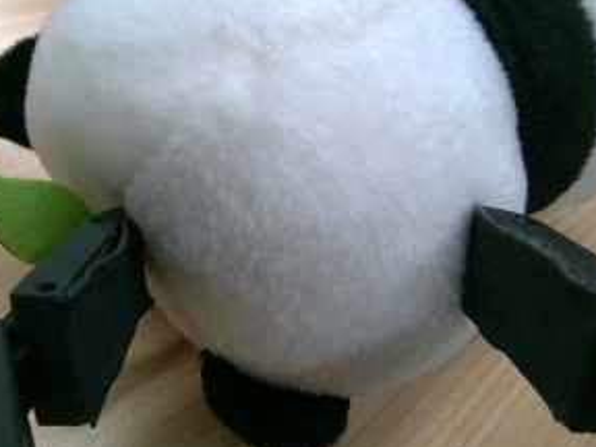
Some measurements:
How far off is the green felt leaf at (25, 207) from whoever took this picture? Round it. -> roughly 10 cm
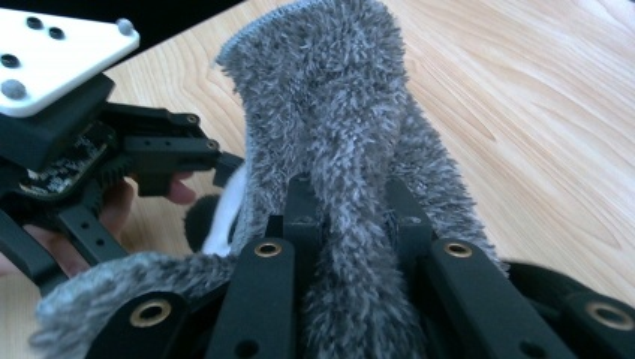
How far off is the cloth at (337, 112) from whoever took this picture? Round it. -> roughly 10 cm
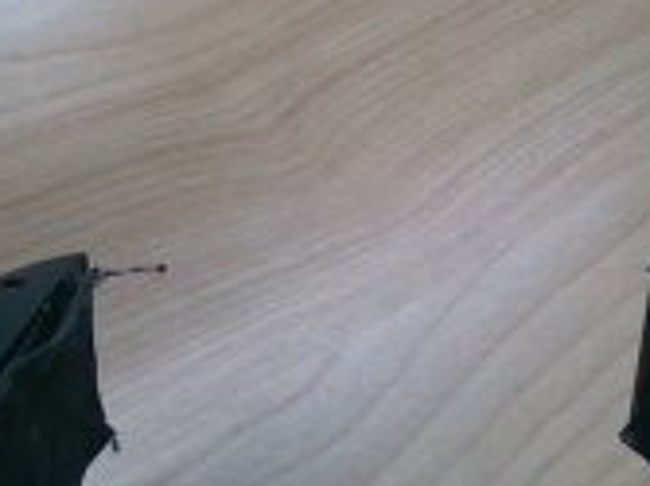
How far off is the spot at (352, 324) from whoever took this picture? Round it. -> roughly 16 cm
